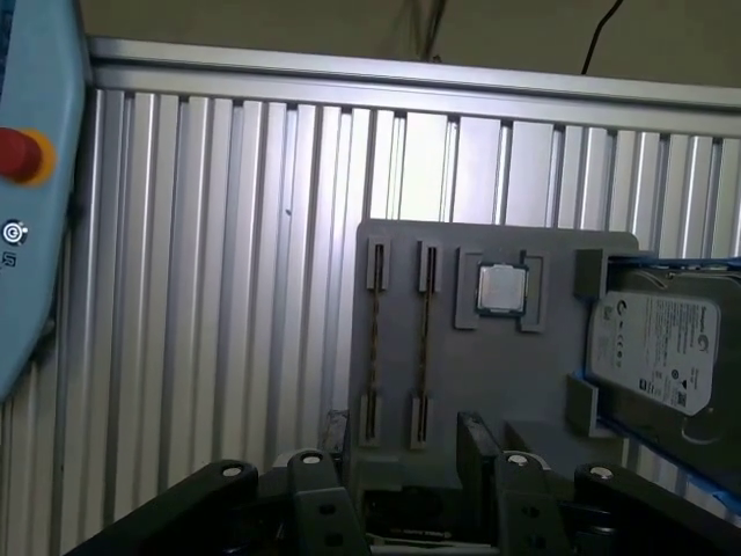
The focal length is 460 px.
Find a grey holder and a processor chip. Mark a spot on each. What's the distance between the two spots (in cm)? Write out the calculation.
Grey holder: at (486, 371), depth ≈ 33.5 cm
Processor chip: at (500, 291), depth ≈ 32.0 cm
Offset in the image plane ≈ 5.9 cm
Depth offset = 33.5 - 32.0 = 1.5 cm
Straight-line distance = √(offset in the image plane² + depth offset²) = √(5.9² + 1.5²) = 6.1 cm
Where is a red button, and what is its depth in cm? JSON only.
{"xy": [21, 154], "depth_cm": 27.6}
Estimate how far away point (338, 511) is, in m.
0.086
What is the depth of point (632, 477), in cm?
10.2
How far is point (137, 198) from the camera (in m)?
0.333
